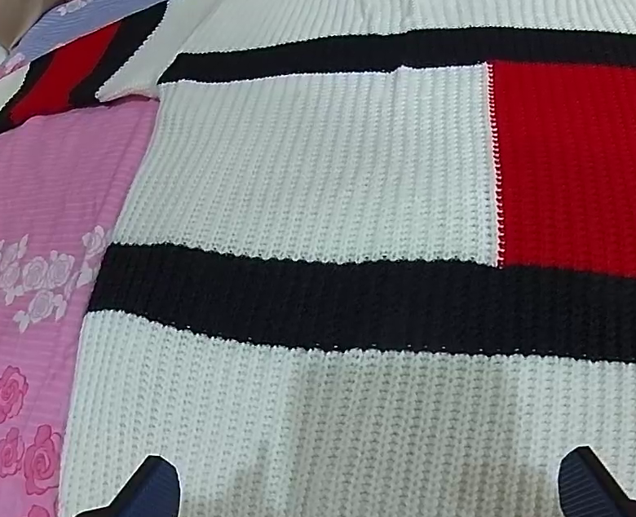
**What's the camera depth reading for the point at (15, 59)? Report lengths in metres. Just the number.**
0.589

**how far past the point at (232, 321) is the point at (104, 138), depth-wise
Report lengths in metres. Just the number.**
0.154

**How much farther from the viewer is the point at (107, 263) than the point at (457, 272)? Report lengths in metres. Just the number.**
0.059

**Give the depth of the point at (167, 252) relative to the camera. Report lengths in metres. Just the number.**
0.277

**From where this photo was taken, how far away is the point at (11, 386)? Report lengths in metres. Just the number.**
0.281

